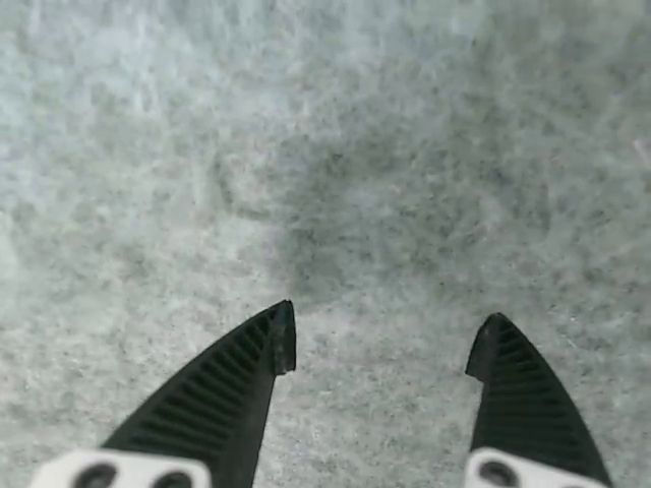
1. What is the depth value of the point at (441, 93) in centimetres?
10.5
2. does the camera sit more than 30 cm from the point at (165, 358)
No
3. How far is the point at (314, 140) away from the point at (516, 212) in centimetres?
5.3
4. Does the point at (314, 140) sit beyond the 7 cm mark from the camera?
Yes
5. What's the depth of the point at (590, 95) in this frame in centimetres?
10.4
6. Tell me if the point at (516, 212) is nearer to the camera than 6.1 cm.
No
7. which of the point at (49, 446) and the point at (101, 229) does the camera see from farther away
point at (49, 446)
